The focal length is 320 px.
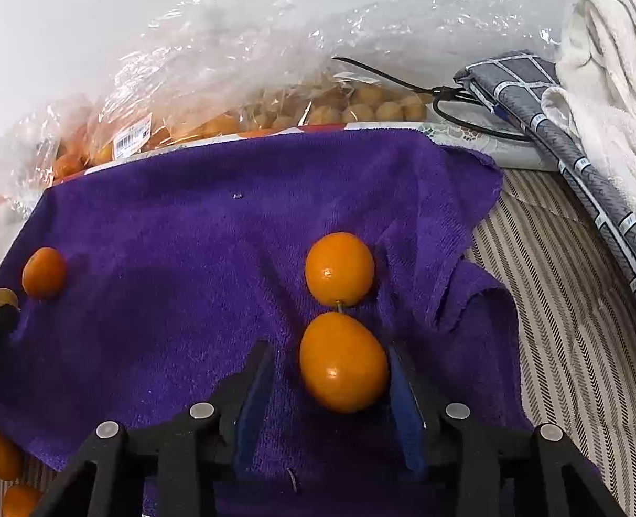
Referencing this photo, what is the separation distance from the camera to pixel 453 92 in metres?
0.248

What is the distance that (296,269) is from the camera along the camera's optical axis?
0.537 ft

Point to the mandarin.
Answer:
(44, 272)

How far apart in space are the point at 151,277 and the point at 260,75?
186 mm

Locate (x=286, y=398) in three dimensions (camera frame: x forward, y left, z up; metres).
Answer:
(0.124, 0.013, -0.057)

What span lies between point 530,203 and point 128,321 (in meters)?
0.267

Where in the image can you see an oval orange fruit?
(343, 364)

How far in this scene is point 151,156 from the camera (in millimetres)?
216

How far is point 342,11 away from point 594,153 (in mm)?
204

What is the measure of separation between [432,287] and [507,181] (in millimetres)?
143

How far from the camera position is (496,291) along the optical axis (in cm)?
10.2

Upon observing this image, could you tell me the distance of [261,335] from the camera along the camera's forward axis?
144 mm

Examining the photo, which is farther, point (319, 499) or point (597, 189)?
point (597, 189)

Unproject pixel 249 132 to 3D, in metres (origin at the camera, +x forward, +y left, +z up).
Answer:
(0.218, 0.050, 0.091)

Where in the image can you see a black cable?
(447, 94)

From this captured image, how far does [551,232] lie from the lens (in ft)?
0.547

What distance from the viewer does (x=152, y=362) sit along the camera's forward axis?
14.1cm

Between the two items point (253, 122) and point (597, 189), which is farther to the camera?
point (253, 122)

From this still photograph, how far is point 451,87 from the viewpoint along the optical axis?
0.251m

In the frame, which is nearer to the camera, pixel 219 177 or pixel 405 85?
pixel 219 177
